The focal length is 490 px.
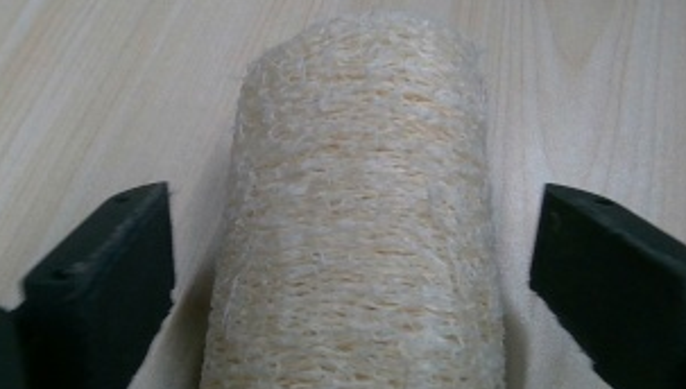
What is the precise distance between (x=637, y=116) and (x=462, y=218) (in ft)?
0.313

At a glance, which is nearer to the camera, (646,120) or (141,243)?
(141,243)

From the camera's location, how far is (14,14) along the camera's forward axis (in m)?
0.139

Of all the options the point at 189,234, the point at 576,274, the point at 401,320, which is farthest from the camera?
the point at 189,234

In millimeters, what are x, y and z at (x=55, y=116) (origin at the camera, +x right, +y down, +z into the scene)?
(-77, -21, 125)

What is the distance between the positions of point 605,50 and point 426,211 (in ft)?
0.367

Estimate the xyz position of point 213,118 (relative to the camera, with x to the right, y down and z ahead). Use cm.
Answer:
(-3.5, -2.0, 12.9)

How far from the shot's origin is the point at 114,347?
66 millimetres

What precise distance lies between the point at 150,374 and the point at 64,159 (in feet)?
0.193

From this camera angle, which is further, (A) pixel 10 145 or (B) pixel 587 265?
(A) pixel 10 145

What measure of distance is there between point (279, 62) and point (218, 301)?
0.134 feet

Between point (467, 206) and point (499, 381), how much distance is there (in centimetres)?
2.4

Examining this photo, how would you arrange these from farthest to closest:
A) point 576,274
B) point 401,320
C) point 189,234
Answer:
point 189,234
point 576,274
point 401,320

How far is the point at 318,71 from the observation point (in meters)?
0.078

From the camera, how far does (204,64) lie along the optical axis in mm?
136

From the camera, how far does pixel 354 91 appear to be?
75 mm

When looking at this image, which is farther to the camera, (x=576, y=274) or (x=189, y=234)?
(x=189, y=234)

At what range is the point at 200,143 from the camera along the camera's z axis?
125mm

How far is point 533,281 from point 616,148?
0.059 m

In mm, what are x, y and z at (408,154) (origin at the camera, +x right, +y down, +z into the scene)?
(9, -6, 71)

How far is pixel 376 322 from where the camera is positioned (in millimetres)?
61

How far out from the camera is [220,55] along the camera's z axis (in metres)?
0.138

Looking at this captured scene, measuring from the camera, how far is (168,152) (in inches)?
4.85
